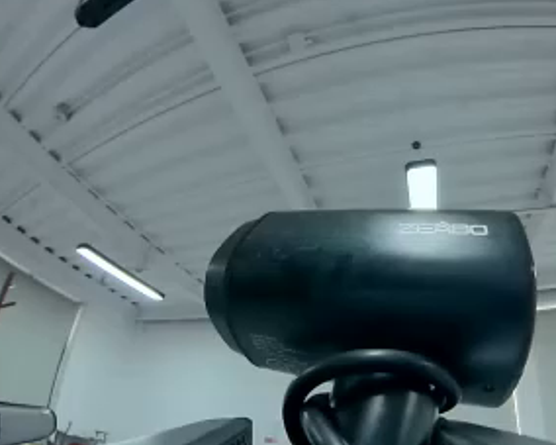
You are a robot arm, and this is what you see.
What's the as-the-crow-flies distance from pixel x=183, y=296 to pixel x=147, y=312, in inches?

49.5

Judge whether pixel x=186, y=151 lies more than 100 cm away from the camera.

Yes

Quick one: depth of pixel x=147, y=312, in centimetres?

571.5

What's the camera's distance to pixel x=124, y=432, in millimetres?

4462

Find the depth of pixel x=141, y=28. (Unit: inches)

71.4

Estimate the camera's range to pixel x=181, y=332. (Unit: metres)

5.268

